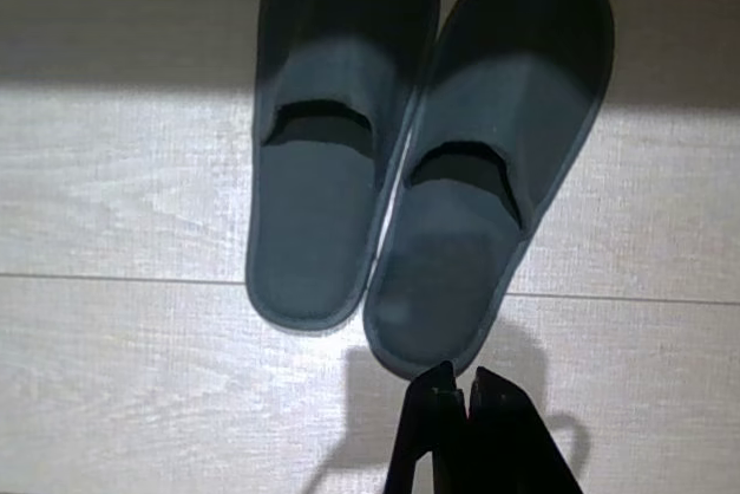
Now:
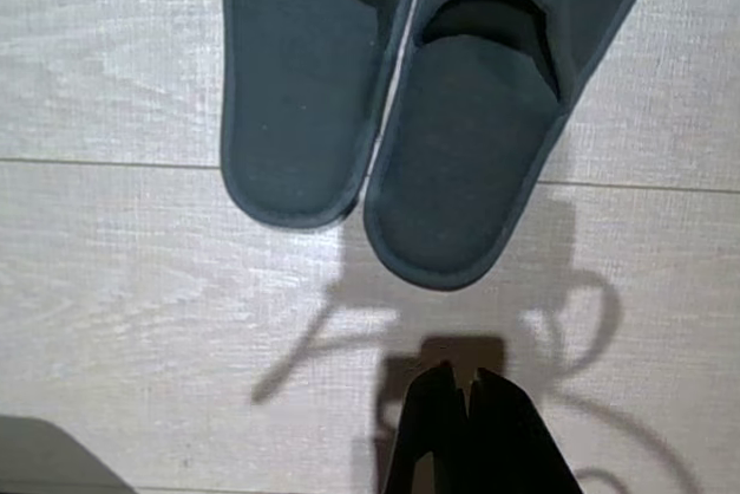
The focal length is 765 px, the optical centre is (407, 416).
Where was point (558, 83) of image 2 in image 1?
[520, 215]
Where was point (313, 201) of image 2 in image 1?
[321, 308]
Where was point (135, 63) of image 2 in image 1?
[179, 201]
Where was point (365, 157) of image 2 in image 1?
[364, 273]
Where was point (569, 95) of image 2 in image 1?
[529, 224]
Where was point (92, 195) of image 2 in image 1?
[136, 305]
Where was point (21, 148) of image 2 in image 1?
[80, 267]
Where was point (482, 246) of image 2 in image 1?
[462, 343]
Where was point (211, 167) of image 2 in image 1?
[237, 282]
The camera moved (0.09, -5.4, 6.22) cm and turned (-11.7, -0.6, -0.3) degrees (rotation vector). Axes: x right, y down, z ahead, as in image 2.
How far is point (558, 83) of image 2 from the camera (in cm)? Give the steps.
Match in image 1: (520, 215)
Lens distortion: small
Corrected for the turn = (520, 215) rotated by (11.7, 0.6, 0.3) degrees = (539, 36)
Parallax in y = 36 - 83 = -47 px
Pixels from centre = 36 - 416 = -380 px
Depth = (focal length · move down - pixels from centre · move ahead) / parallax = (765 · (-5.4) - (-380) · 6.22) / (-47) = (-4131 - (-2363.6)) / (-47) = -1767.4 / (-47) = 37.6 cm
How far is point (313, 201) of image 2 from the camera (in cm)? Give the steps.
Match in image 1: (321, 308)
Lens distortion: small
Corrected for the turn = (321, 308) rotated by (11.7, 0.6, 0.3) degrees = (326, 141)
Parallax in y = 141 - 201 = -60 px
Pixels from centre = 141 - 416 = -275 px
Depth = (focal length · move down - pixels from centre · move ahead) / parallax = (765 · (-5.4) - (-275) · 6.22) / (-60) = (-4131 - (-1710.5)) / (-60) = -2420.5 / (-60) = 40.3 cm
